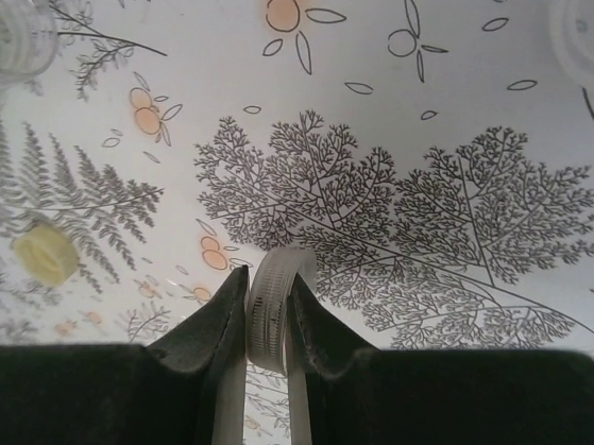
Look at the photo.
From this photo, how wide is the yellowish cap located at (44,254) (m)? No need to be exact. Tell me briefly.

roughly 0.03m

Camera distance of the yellowish cap located at (44,254) (m)? No need to be exact. Tell me briefly.

Roughly 0.20m from the viewpoint.

I'm wondering how far the white cap located at (272,314) is from the yellowish cap located at (44,254). I need it in m. No need to be exact. Tell me briefly.

Estimated: 0.13m.

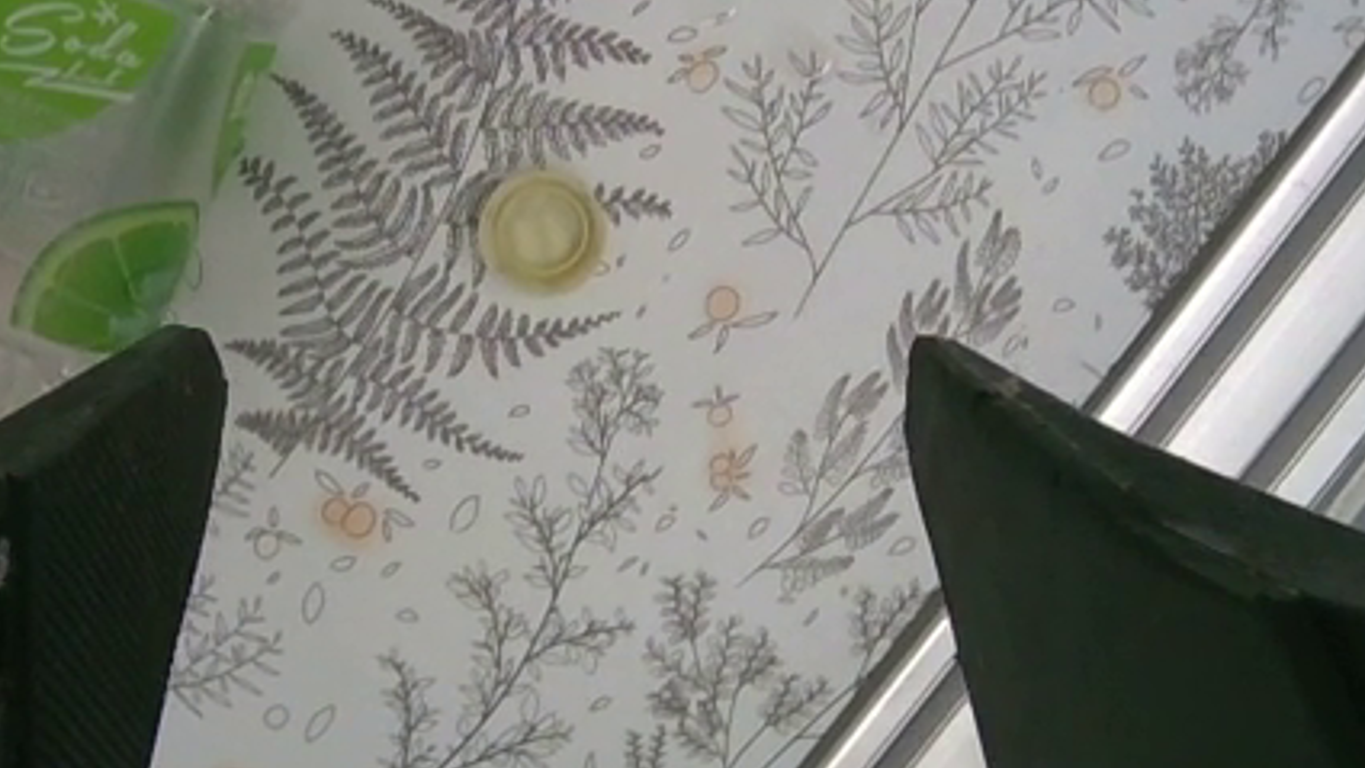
From this photo, how wide is the loose cap (m)? No need to be exact. Tell me briefly.

roughly 0.03m

Camera distance of the slim bottle (m)? No need to be exact. Tell me briefly.

Roughly 0.25m from the viewpoint.

I'm wondering how far the loose cap located at (547,229) is from the slim bottle located at (62,149). I need it in m. No need to be exact. Tell me briefly.

Estimated: 0.12m.

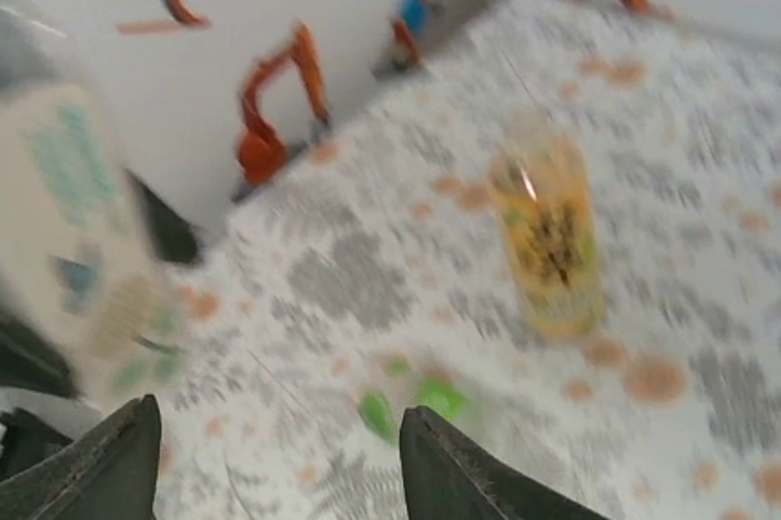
From this photo, how wide is the amber bottle (m)? No need to be exact. Tell me briefly.

roughly 0.06m

Camera distance of the amber bottle (m)? No need to be exact. Tell me briefly.

Roughly 0.48m from the viewpoint.

